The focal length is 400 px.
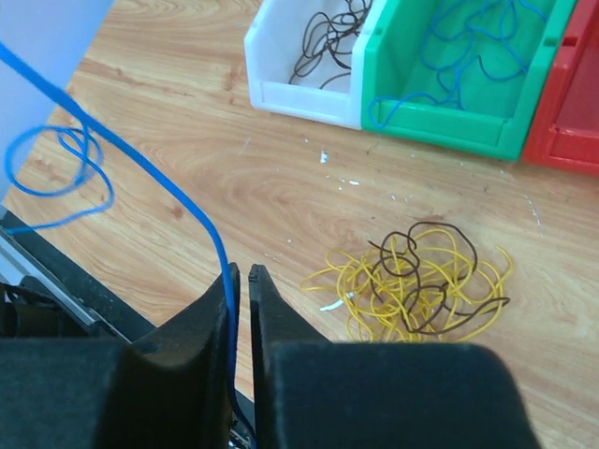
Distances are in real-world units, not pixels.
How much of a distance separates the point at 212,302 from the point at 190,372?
4.1 cm

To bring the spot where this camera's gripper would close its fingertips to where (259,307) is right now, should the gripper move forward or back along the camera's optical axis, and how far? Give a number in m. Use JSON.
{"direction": "back", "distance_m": 0.048}

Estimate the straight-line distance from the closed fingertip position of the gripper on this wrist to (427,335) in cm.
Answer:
19.4

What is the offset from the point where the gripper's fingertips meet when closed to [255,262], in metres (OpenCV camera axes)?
(-0.023, 0.017, 0.235)

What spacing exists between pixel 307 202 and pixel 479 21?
0.219 metres

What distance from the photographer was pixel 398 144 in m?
0.363

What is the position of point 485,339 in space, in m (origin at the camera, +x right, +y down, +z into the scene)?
(0.130, 0.081, 0.294)

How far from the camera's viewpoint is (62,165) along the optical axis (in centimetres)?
55.1

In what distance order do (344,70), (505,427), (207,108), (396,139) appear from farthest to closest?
(207,108)
(344,70)
(396,139)
(505,427)

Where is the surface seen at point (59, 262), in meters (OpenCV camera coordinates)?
(-0.317, 0.050, 0.503)

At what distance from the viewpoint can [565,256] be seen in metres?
0.291

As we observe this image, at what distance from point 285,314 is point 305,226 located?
0.915ft

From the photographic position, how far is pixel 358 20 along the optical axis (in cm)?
40.2

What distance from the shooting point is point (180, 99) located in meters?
0.492

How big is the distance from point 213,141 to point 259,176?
0.082 m

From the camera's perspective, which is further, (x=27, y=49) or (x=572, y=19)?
(x=27, y=49)

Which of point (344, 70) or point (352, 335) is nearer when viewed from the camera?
point (352, 335)

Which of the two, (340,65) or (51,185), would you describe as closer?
(340,65)

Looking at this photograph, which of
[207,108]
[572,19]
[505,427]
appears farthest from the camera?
[207,108]

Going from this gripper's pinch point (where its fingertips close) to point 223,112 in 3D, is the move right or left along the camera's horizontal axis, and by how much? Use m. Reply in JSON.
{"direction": "left", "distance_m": 0.069}

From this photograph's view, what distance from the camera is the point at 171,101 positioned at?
0.497m

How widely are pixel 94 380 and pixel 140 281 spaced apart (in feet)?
1.408

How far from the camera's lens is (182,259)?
1.369 ft

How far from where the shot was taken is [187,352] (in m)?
0.069

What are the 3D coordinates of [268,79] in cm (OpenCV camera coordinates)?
(-3.1, -14.4, 39.5)

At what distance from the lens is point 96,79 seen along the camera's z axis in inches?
22.83

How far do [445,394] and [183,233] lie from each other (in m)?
0.417
